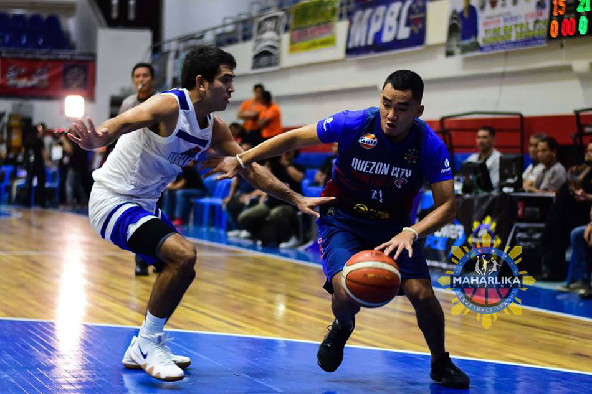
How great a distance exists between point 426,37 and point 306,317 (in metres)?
7.09

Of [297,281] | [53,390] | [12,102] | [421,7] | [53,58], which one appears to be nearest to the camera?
[53,390]

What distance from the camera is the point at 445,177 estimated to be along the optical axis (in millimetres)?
4352

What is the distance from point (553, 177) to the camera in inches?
354

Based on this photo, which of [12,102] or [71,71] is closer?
[71,71]

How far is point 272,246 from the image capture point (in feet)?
39.8

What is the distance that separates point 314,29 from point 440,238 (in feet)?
23.9

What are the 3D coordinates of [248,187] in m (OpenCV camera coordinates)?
(-0.74, -0.15, 13.12)

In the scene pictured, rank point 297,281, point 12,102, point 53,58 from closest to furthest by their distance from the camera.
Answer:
point 297,281
point 53,58
point 12,102

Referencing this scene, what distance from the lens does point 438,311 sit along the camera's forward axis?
14.4 feet

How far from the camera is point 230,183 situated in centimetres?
1414

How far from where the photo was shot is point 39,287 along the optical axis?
7660 mm

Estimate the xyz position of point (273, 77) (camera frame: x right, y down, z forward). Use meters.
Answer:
(-0.47, -2.48, 17.33)

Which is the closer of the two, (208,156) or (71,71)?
(208,156)

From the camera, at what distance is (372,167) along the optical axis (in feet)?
14.4

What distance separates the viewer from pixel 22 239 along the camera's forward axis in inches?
476

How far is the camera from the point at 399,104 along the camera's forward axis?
4.23m

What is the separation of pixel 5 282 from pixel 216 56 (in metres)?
4.32

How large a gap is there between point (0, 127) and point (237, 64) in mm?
12800

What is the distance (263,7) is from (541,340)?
48.2 feet

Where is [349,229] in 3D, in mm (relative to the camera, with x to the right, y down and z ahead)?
(289, 179, 4535)

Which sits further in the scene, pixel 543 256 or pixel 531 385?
pixel 543 256

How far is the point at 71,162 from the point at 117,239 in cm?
1480
